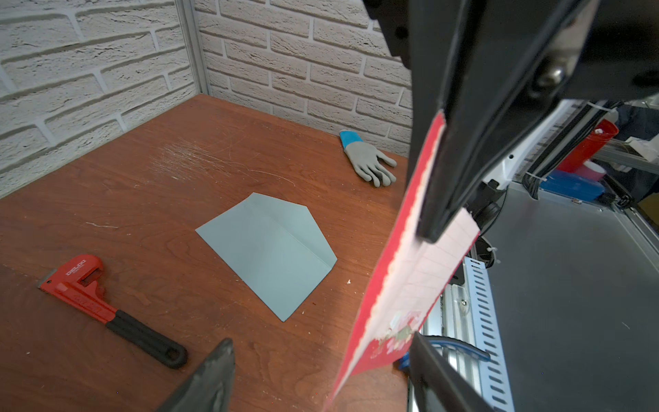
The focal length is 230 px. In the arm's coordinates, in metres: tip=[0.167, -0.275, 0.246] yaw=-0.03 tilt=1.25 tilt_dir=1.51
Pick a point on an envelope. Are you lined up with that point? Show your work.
Envelope: at (264, 250)
Where the gripper would land if it went straight down: below the image
Gap right in the image: about -0.075 m
Gap up in the image: about 0.214 m
Image right, in the arm's axes = (cos(yaw), sin(yaw)) = (cos(-0.03), sin(-0.03)) = (1.000, -0.030)
Image up, in the arm's axes = (-sin(yaw), cos(yaw)) = (0.030, 1.000)
Move = gap right * image right + gap up * image up = -0.075 * (1.000, -0.030) + 0.214 * (0.030, 1.000) = (-0.069, 0.216) m
New position = tip + move = (0.167, -0.275) + (-0.069, 0.216) = (0.098, -0.059) m
Length of the move = sqrt((-0.069)^2 + 0.216^2) = 0.227 m
Lined up (within 0.02 m)? 0.227 >= 0.02, so no
